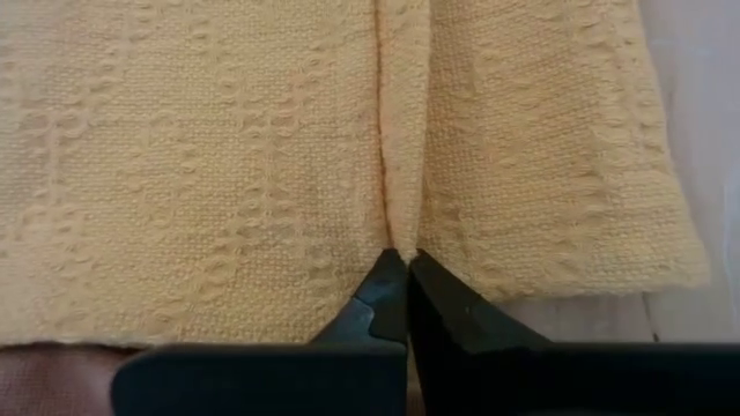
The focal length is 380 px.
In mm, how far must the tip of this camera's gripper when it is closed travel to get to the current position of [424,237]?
15

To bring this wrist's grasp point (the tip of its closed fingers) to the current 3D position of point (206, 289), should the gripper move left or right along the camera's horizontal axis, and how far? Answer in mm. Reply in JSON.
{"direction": "left", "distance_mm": 62}

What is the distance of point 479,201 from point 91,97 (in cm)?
13.9

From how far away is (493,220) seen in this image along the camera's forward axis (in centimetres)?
11.7

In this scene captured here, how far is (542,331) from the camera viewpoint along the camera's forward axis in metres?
0.113

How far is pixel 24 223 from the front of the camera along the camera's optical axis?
0.125 meters

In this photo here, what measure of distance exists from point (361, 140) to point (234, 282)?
0.199 ft

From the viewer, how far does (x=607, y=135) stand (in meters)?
0.114

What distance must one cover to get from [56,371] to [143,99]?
0.094 metres

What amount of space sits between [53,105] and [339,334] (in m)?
0.140

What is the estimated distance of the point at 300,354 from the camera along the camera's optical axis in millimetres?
34

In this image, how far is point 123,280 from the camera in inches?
4.70

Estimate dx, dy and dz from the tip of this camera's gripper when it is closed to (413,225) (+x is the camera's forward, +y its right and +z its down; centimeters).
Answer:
(0.5, 0.3, -1.4)

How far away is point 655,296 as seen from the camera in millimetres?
113

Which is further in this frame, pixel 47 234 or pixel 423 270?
pixel 47 234

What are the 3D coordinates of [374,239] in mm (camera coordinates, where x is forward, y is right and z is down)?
(116, 1, 9)

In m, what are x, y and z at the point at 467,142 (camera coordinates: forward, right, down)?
(0.125, 0.033, -0.022)

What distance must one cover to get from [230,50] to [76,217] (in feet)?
0.255

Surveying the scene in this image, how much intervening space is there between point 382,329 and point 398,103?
0.270ft

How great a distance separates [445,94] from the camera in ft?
0.424

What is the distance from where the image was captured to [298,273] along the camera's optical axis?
4.62 inches

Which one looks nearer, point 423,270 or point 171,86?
point 423,270

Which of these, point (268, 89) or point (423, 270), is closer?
point (423, 270)

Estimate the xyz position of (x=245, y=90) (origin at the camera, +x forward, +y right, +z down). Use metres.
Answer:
(0.131, -0.043, -0.042)

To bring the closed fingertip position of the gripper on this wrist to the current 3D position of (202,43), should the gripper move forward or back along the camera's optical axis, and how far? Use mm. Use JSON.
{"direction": "forward", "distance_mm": 26}
